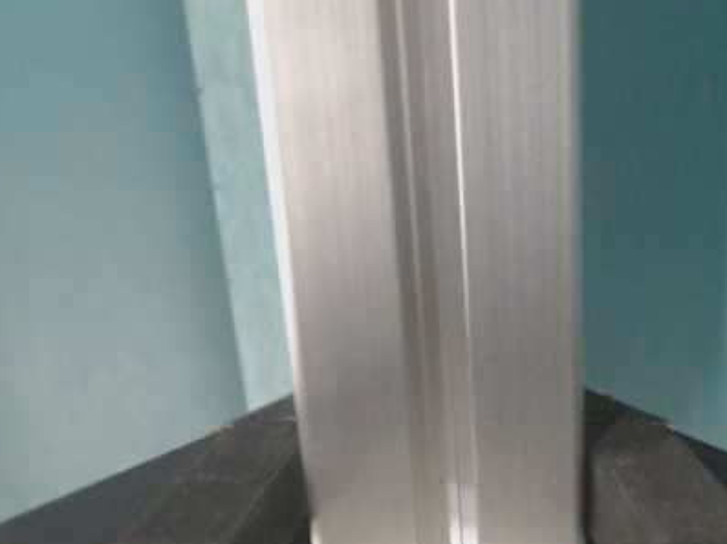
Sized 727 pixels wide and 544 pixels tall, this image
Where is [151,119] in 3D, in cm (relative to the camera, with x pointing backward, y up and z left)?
(-23.8, 3.0, 4.1)

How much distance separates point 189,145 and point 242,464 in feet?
0.456

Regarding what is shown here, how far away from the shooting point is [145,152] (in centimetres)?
24.1

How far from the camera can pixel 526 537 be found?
11.7cm

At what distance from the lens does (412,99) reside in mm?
111

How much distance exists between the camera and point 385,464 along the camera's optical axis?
0.383 feet

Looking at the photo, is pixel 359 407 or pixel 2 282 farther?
pixel 2 282

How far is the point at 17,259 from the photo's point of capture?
25.1 centimetres

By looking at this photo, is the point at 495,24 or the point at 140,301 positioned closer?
the point at 495,24

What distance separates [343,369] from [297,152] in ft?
0.069

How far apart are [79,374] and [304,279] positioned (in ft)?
0.520

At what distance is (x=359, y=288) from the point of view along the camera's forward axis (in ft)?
0.368

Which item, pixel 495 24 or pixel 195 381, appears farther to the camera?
pixel 195 381

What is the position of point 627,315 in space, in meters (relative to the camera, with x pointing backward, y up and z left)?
(-0.246, -0.009, -0.055)

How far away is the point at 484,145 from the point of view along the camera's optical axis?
0.108m

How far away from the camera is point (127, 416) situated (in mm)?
262

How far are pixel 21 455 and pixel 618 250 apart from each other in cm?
13.8

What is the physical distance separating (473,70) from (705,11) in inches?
5.18

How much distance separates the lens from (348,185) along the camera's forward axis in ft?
0.361

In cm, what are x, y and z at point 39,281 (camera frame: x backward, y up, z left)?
(-25.2, -0.2, 6.7)

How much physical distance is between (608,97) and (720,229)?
3.6cm
